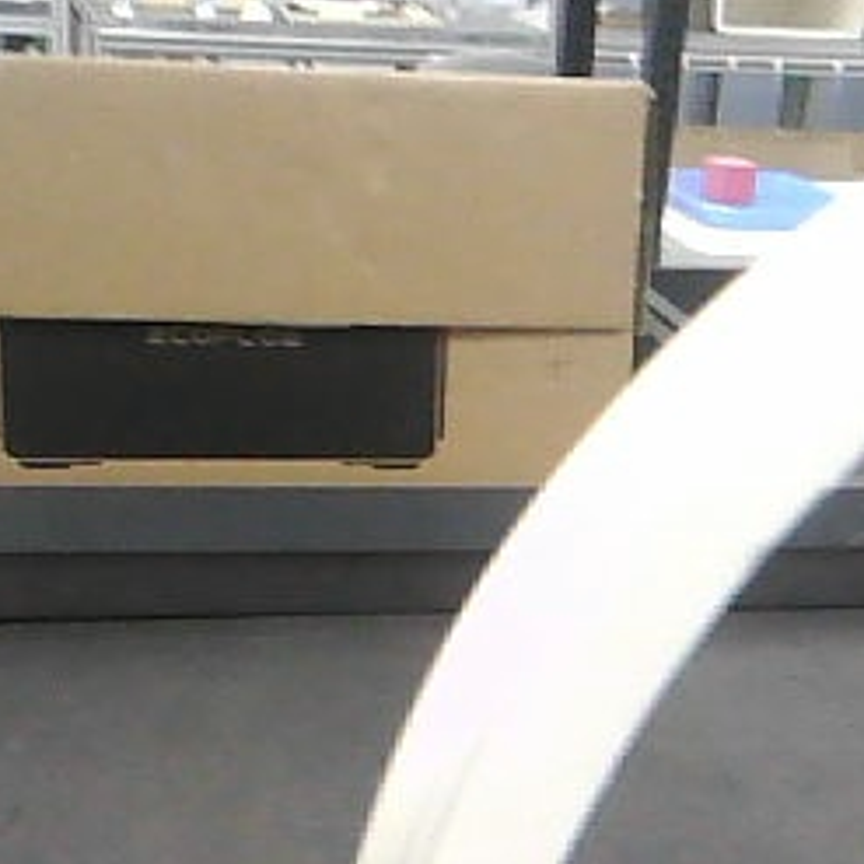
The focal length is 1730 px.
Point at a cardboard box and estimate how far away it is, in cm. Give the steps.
Position in the image: (50, 271)
Edges: (191, 479), (194, 67)
Apparent span = sqrt((194 - 191)^2 + (479 - 67)^2) = 412 px
Physical span ≈ 20.9 cm
Depth = focal length * physical span / apparent span = 1730 * 20.9 / 412 = 87.8 cm
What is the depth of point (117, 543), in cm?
90.3
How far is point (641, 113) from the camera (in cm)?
90.4
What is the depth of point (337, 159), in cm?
88.1
